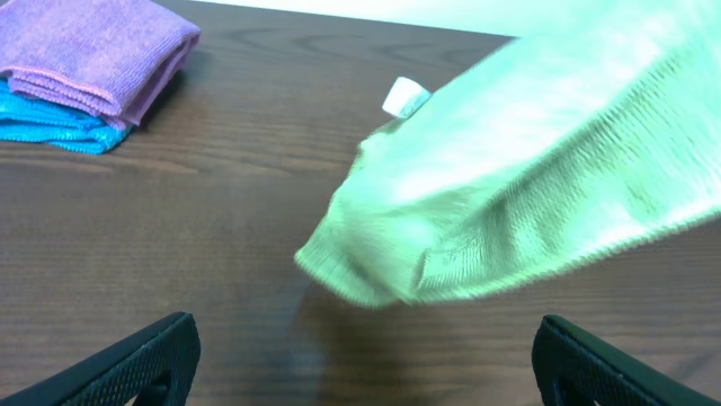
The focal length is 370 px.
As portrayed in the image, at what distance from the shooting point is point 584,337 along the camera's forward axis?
0.08m

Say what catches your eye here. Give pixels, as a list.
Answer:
- cloth (518,179)
- tag (402,96)

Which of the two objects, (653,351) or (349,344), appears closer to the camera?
(349,344)

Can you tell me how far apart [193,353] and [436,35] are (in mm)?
588

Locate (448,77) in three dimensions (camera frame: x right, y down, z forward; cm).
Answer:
(11.2, -16.6, 48.0)

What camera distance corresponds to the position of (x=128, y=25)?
1.031 feet

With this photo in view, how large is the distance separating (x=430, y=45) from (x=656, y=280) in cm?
41.0

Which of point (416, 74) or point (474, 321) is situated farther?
point (416, 74)

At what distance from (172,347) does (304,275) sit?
0.540ft

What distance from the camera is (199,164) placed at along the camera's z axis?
0.996 feet

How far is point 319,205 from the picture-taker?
0.963 ft

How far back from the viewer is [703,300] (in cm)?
29.0

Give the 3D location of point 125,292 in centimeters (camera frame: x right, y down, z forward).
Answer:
(-14.5, 5.4, 22.1)

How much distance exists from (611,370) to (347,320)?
180mm

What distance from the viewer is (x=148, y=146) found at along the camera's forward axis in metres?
0.31

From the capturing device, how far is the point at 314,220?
0.927 feet

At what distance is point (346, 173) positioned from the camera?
1.067ft
